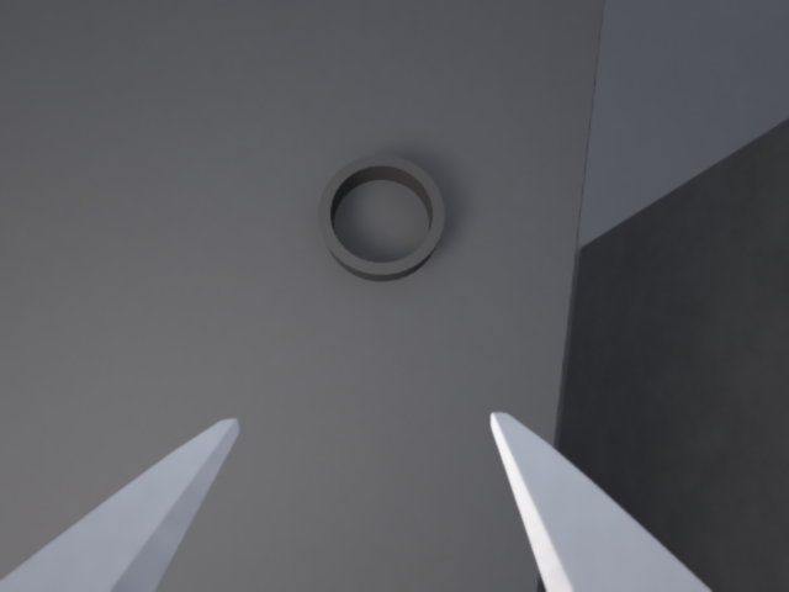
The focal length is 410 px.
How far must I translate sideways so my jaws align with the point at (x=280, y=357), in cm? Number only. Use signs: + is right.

-7.8

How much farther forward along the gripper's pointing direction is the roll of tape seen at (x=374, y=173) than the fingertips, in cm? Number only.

24.1

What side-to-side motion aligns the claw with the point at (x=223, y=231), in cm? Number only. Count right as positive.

-12.7

